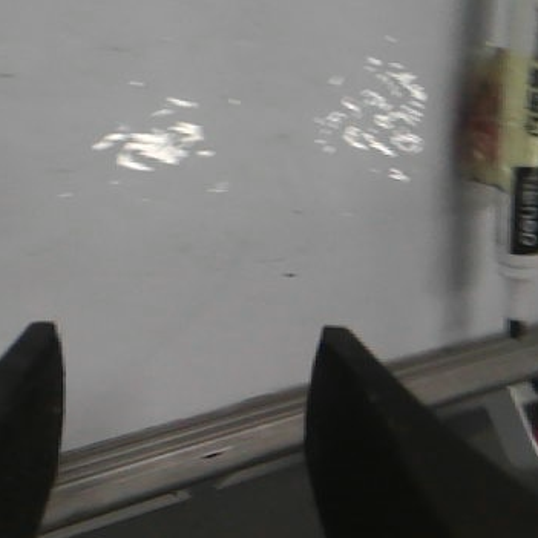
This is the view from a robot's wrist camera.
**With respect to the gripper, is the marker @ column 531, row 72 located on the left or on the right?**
right

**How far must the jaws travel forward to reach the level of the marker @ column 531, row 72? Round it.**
about 13 cm

